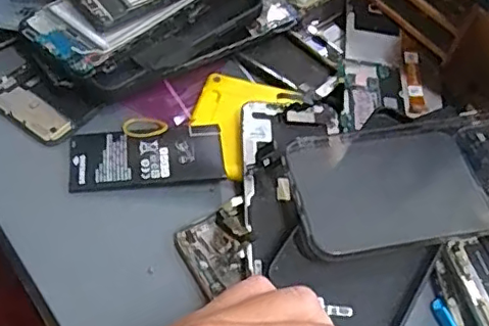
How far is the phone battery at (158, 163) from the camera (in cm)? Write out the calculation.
Endpoints: (69, 165), (222, 152)
Actual span: about 9.9 cm
Span in pixels = sqrt((222 - 69)^2 + (165 - 152)^2) = 154 px
Focal length: about 600 px
Distance = focal length * actual span / span in pixels = 600 * 9.9 / 154 = 38.6 cm
